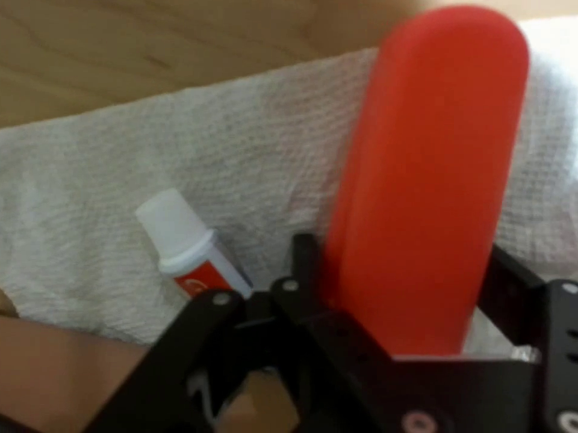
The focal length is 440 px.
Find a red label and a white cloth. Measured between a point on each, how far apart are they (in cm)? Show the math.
Red label: pixel (202, 278), depth ≈ 15.8 cm
White cloth: pixel (213, 151), depth ≈ 15.4 cm
Gap in the image plane ≈ 4.5 cm
Depth gap = 15.8 - 15.4 = 0.4 cm
Distance = sqrt(gap in the image plane^2 + depth gap^2) = sqrt(4.5^2 + 0.4^2) = 4.5 cm
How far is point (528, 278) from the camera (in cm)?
12.8
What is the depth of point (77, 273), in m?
0.179
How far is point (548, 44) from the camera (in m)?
0.136
